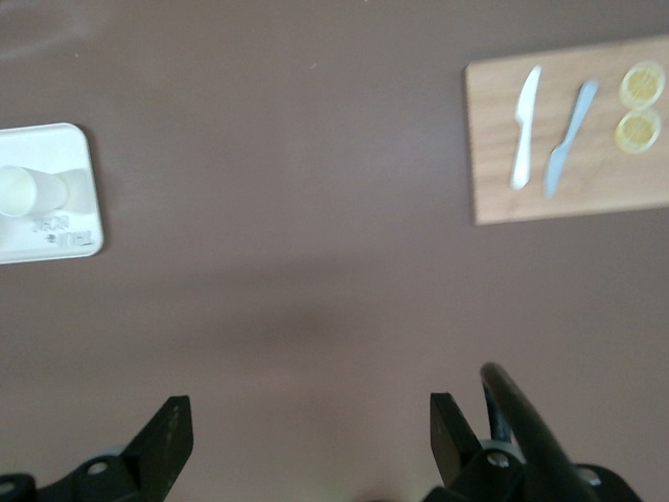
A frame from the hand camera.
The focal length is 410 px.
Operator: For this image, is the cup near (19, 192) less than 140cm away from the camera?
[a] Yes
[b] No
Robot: a
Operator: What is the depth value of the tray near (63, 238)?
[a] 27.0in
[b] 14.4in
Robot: a
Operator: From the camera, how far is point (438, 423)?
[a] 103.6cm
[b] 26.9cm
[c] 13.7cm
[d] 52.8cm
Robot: c
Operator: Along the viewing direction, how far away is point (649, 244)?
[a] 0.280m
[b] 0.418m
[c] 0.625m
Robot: c
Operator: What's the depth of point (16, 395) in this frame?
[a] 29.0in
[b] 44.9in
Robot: a
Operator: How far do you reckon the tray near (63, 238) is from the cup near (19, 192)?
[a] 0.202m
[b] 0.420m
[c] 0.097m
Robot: c
